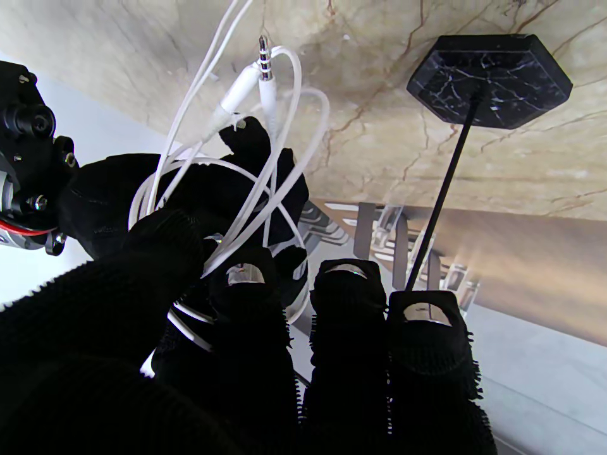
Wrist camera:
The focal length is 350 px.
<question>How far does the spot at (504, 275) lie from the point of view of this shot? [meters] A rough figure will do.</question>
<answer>The distance from the camera to the spot at (504, 275) comes out to 0.50 meters.</answer>
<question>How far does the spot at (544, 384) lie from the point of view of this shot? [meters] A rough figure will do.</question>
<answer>The distance from the camera to the spot at (544, 384) comes out to 0.42 meters.</answer>
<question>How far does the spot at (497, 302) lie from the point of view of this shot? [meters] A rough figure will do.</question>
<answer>The distance from the camera to the spot at (497, 302) comes out to 0.49 meters.</answer>
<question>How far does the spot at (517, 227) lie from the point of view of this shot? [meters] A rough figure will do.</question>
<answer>The distance from the camera to the spot at (517, 227) comes out to 0.51 meters.</answer>
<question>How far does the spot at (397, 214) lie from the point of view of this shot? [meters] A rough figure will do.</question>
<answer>The distance from the camera to the spot at (397, 214) comes out to 0.69 meters.</answer>
